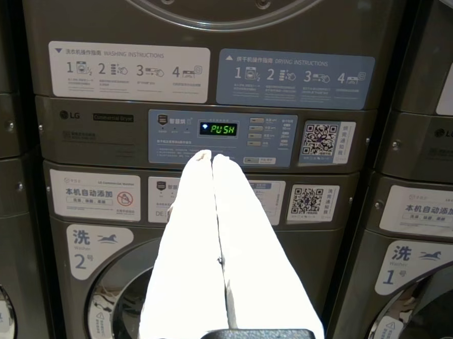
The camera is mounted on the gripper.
- dist the white label near (100, 70) to the blue label near (265, 78): 29 centimeters
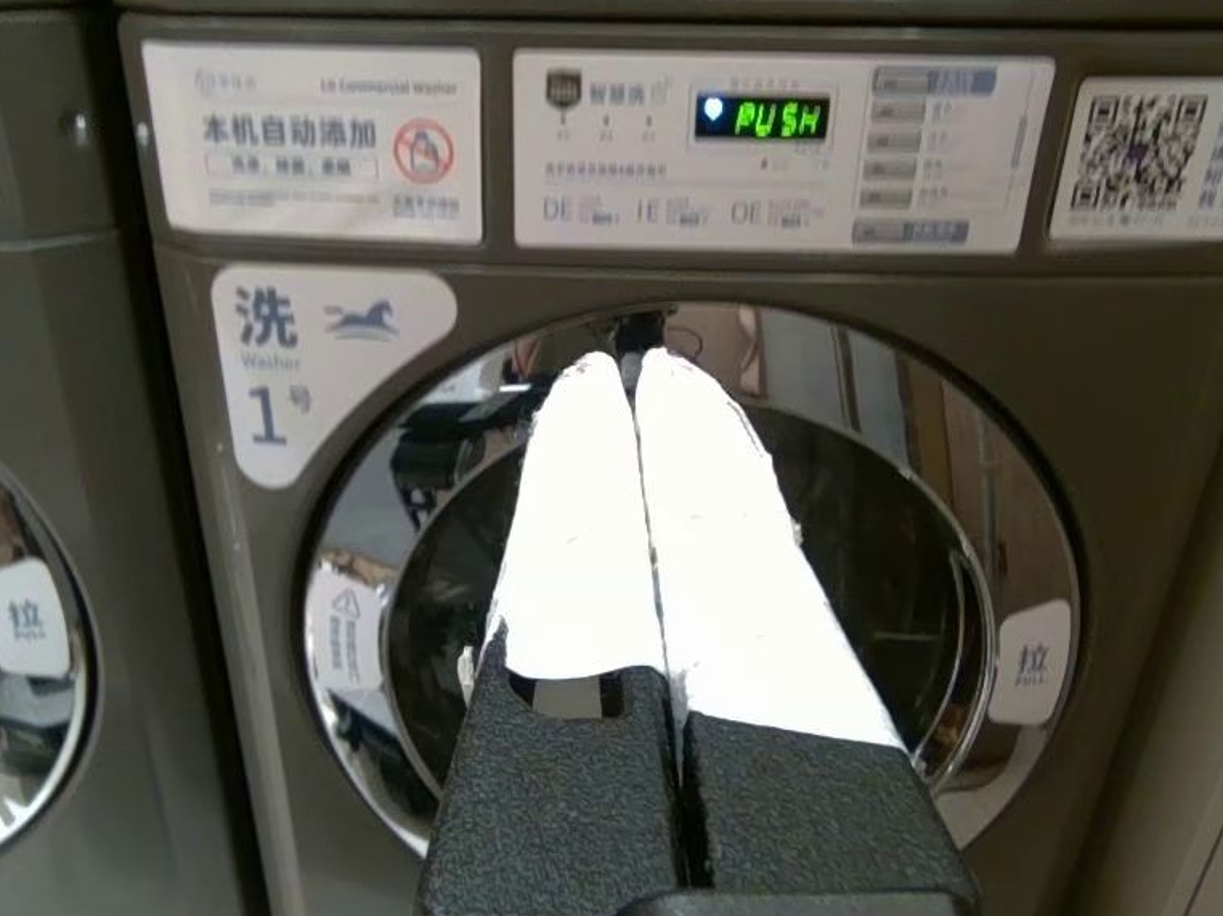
- dist the green display near (737, 119) to the white label near (316, 138): 23 centimeters
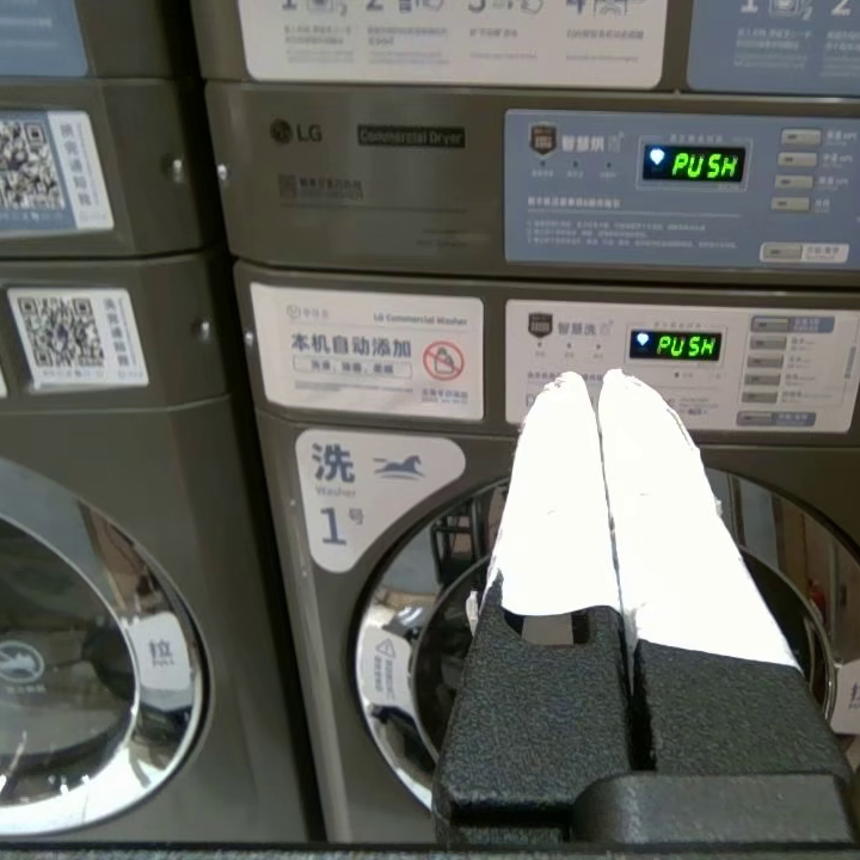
- dist the white label near (370, 354) to the dryer drum near (817, 587): 45 centimeters
